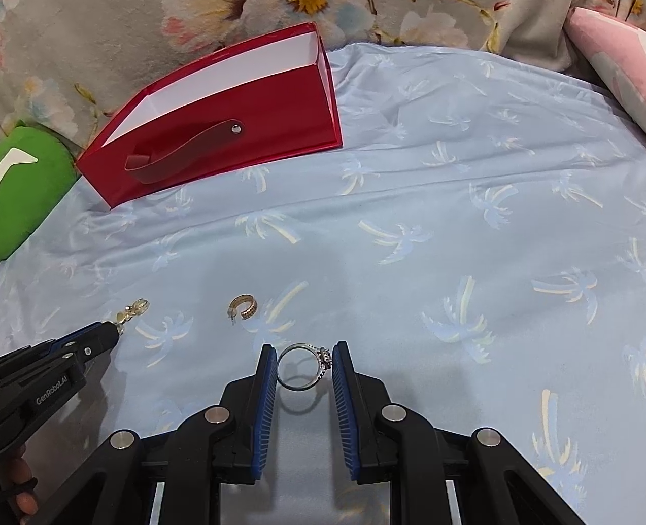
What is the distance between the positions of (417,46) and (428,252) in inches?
18.86

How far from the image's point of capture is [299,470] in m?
0.12

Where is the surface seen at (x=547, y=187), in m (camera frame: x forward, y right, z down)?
(0.211, 0.190, -0.065)

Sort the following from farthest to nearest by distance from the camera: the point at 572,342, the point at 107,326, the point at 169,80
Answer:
1. the point at 169,80
2. the point at 107,326
3. the point at 572,342

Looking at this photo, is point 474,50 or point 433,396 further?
point 474,50

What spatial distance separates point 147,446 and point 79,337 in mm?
139

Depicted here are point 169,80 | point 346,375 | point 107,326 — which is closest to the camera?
point 346,375

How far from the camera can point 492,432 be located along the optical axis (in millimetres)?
66

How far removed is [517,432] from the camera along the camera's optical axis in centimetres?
10.6

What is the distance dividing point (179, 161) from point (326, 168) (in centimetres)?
15.0

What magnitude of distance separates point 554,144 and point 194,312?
38.1cm

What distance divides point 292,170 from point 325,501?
0.870 feet

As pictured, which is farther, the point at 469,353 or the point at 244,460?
the point at 469,353

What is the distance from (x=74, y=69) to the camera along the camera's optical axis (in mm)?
386

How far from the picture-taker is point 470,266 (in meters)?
0.18

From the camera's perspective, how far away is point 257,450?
2.64 inches

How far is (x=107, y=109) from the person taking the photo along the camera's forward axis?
48.5 centimetres

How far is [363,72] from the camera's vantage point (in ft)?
1.31

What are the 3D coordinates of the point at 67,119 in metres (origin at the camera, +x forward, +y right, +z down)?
(0.468, -0.552, -0.327)

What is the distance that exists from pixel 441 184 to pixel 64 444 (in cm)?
34.1

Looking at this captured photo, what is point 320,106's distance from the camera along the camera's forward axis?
0.910ft

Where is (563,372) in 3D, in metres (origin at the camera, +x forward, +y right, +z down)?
(0.116, 0.122, 0.053)

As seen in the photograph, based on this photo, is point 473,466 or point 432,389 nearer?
point 473,466
